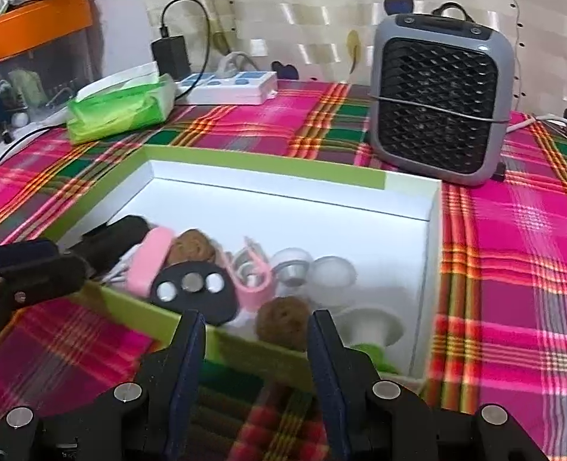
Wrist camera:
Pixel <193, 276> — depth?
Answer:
18.8 cm
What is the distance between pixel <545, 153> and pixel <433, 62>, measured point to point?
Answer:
21.8 cm
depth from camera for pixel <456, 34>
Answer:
21.7 cm
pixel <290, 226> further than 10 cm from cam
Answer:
yep
